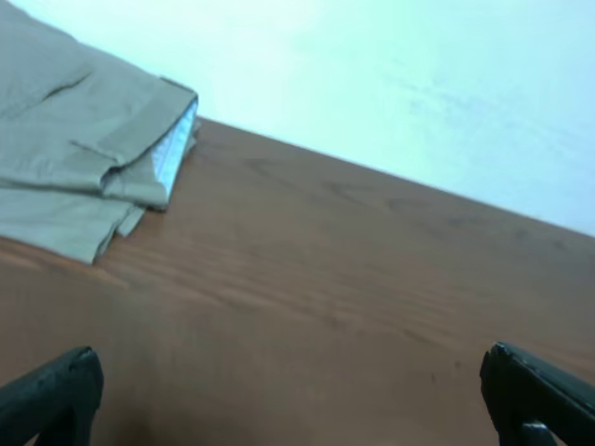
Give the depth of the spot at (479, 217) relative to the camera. 65.0 centimeters
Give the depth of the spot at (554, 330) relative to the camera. 46.5 centimeters
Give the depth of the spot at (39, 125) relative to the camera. 36.8 centimeters
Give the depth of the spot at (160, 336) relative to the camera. 27.8 centimeters
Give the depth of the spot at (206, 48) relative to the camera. 52.7 centimeters
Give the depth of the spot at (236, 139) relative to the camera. 56.2 centimeters
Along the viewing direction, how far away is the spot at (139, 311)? 28.7 centimeters
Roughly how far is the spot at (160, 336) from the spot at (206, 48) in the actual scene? 39.7 centimeters
